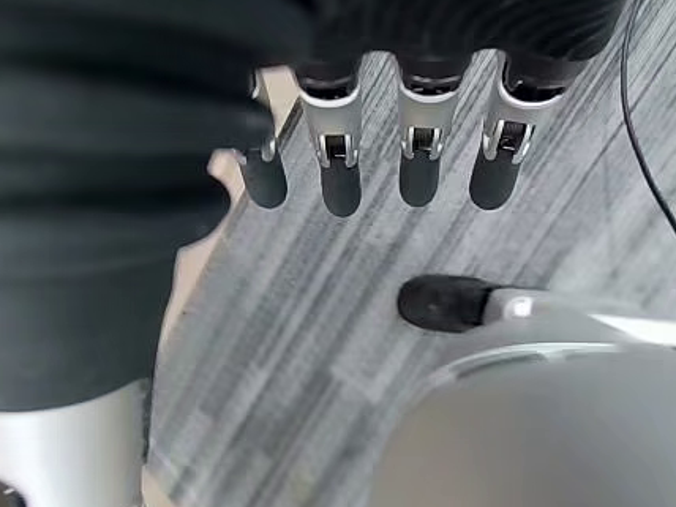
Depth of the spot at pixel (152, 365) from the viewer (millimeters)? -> 72 millimeters
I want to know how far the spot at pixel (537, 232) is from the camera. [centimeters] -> 58 centimeters
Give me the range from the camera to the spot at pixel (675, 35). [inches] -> 22 inches
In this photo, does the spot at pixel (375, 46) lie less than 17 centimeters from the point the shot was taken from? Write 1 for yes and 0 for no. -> 1
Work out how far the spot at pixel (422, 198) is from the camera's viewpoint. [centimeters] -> 20 centimeters
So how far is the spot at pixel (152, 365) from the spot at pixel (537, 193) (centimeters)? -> 58 centimeters
